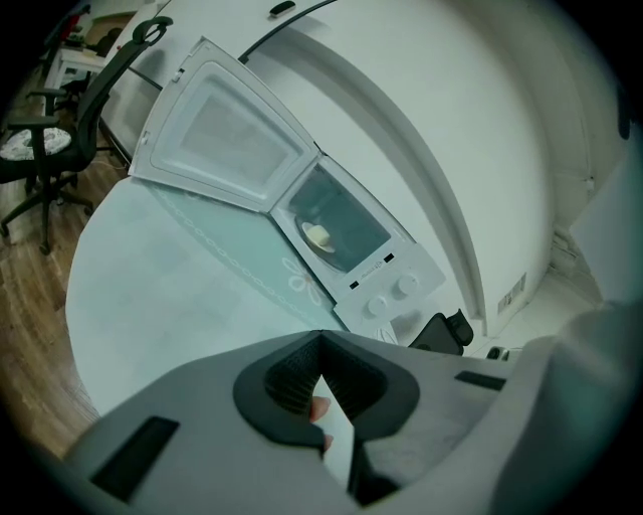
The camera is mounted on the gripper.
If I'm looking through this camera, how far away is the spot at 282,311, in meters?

The spot at 282,311 sits about 0.26 m away.

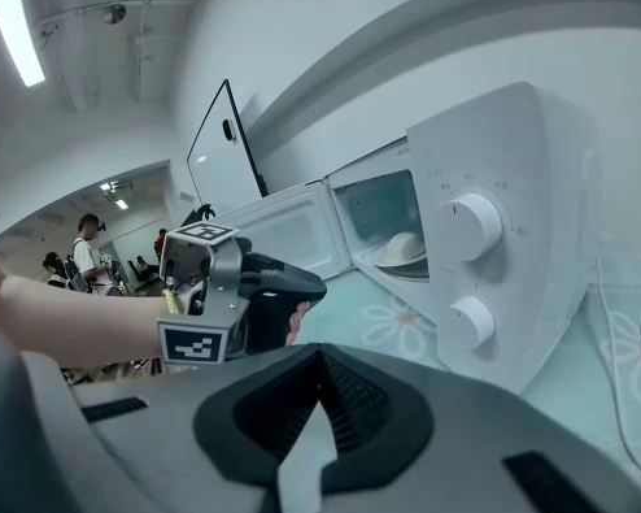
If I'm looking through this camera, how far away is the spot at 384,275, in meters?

The spot at 384,275 sits about 0.36 m away.

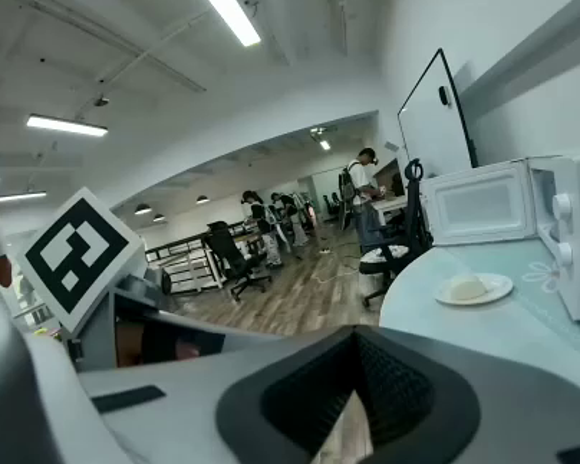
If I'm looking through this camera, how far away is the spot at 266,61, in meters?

The spot at 266,61 sits about 3.02 m away.

